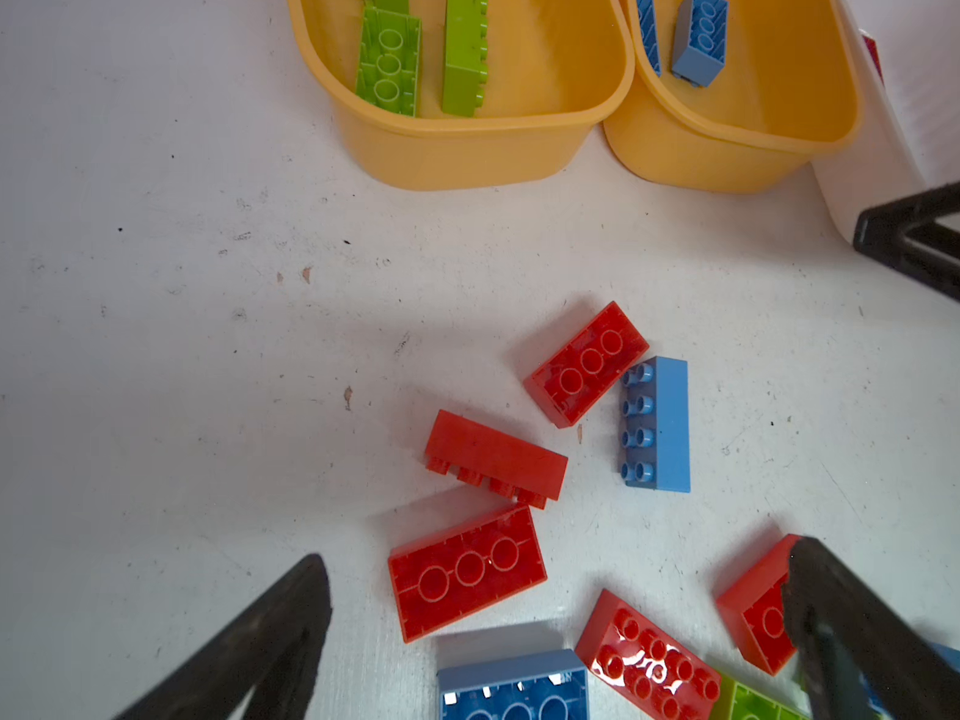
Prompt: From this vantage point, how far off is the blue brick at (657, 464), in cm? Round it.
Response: 20 centimeters

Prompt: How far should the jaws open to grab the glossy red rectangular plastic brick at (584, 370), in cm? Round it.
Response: 3 centimeters

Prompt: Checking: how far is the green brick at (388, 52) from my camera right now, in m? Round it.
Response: 0.23 meters

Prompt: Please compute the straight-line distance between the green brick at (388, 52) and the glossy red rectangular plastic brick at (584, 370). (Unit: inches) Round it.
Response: 8 inches

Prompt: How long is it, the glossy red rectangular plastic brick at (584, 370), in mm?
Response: 67 millimeters

